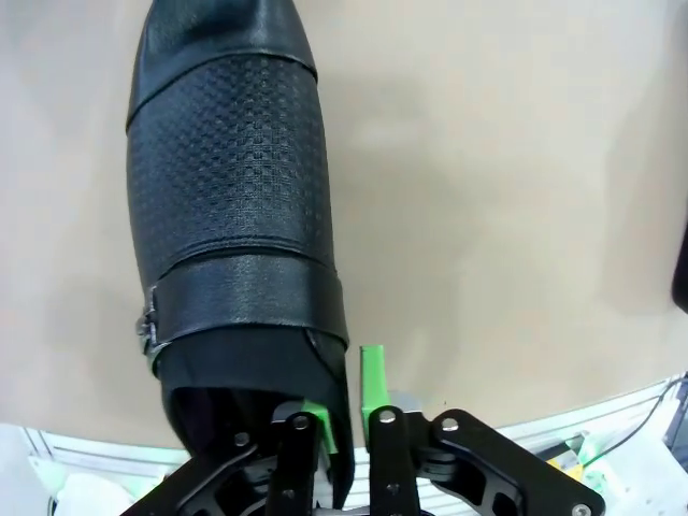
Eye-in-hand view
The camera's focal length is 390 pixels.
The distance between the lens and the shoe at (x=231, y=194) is 12 centimeters.
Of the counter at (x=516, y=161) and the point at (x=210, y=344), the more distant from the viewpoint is the counter at (x=516, y=161).
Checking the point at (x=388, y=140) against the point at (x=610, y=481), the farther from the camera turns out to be the point at (x=610, y=481).
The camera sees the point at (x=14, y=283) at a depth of 18 centimeters.
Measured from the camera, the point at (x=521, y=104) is 18 centimeters away.
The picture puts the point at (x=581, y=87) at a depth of 18 centimeters.
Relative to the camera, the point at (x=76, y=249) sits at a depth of 18 centimeters.
